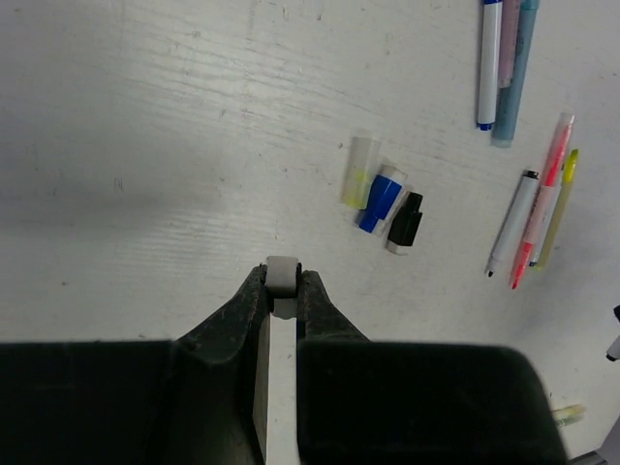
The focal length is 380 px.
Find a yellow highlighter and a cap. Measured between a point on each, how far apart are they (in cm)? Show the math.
Yellow highlighter: pixel (572, 164), depth ≈ 29.6 cm
Cap: pixel (388, 183), depth ≈ 21.7 cm
Gap in the image plane ≈ 16.5 cm
Depth gap = 29.6 - 21.7 = 7.9 cm
Distance = √(gap in the image plane² + depth gap²) = √(16.5² + 7.9²) = 18.3 cm
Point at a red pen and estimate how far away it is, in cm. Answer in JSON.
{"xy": [565, 126], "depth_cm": 28.4}
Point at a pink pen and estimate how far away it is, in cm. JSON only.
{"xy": [507, 79], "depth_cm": 22.9}
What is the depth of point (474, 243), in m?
0.290
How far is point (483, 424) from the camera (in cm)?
3.0
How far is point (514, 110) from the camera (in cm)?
24.1
